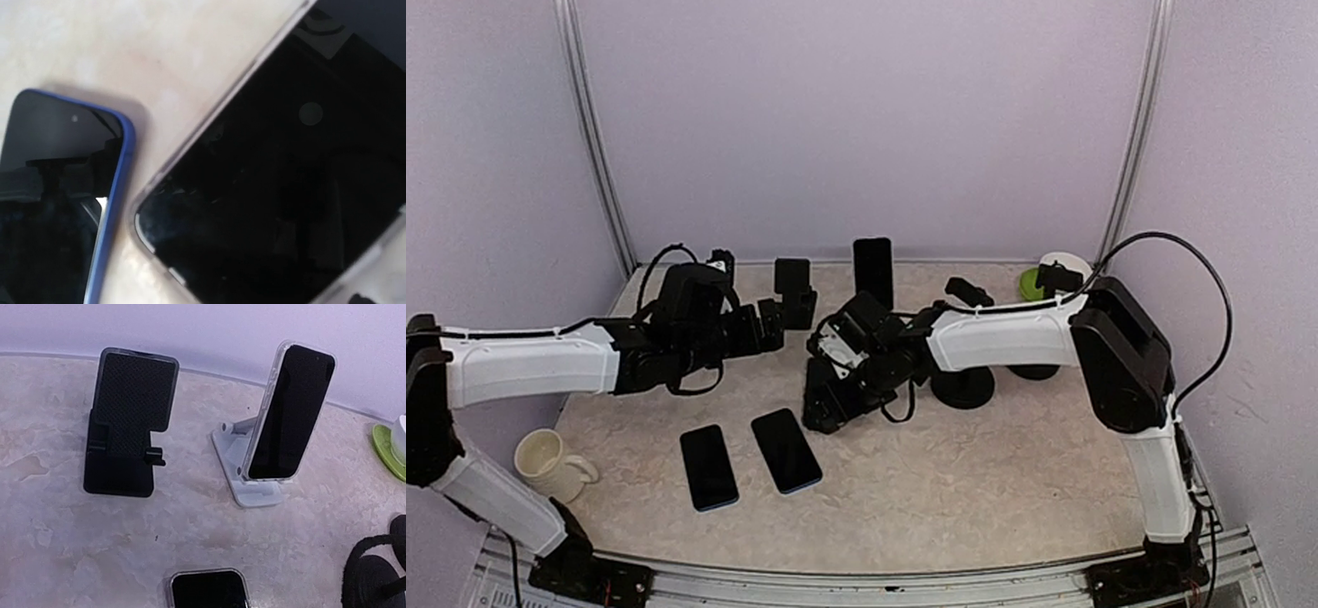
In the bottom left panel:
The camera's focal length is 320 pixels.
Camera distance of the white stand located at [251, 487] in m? Roughly 0.358 metres
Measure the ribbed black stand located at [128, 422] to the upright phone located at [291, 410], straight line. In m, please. Roughly 0.157 metres
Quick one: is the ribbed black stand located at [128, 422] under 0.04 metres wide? Nope
